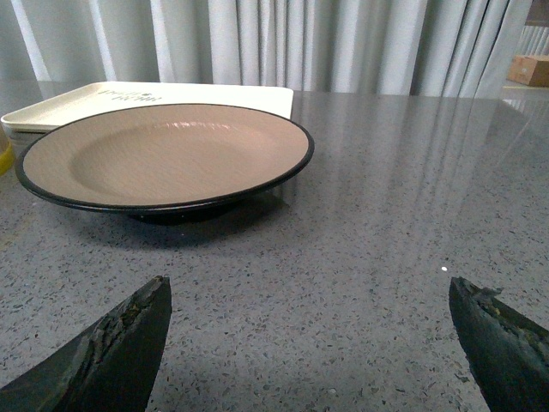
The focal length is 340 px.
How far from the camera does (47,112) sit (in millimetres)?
512

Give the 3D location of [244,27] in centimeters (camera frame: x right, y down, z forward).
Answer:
(-5.6, -34.3, 63.5)

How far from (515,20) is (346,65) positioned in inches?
11.63

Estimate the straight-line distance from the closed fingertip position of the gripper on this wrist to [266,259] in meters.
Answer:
0.125

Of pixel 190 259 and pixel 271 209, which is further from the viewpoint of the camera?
pixel 271 209

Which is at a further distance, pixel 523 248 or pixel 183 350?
pixel 523 248

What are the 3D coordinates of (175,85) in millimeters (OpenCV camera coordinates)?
(-199, -250, 680)

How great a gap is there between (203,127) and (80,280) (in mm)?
204

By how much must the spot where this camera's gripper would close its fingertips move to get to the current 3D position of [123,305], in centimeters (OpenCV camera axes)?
(-4.4, 0.1, -1.8)

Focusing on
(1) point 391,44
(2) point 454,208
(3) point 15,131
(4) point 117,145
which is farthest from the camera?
(1) point 391,44

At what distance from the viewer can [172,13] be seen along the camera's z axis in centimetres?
63.7

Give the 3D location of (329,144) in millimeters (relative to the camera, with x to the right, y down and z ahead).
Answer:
(68, -81, 422)

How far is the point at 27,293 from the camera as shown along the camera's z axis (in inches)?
7.62

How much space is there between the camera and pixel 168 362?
157 millimetres

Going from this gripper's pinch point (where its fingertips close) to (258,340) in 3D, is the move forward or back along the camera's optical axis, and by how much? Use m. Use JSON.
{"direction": "forward", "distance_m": 0.069}

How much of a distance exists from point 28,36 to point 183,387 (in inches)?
31.98

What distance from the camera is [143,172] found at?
0.966 ft

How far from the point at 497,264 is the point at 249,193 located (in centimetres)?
17.1

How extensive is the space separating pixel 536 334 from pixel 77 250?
24.5 cm

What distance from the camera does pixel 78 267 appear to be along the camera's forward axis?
213mm

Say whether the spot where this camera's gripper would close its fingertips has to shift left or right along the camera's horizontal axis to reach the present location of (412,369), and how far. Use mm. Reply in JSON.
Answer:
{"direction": "right", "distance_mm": 56}

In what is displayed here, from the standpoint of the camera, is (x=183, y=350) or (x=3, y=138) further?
(x=3, y=138)

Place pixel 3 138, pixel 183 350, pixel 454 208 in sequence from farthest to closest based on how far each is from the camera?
1. pixel 3 138
2. pixel 454 208
3. pixel 183 350

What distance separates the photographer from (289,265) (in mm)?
220

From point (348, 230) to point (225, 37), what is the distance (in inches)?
21.43

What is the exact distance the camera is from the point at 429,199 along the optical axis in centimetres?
30.2

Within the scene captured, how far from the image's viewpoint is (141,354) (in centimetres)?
8.2
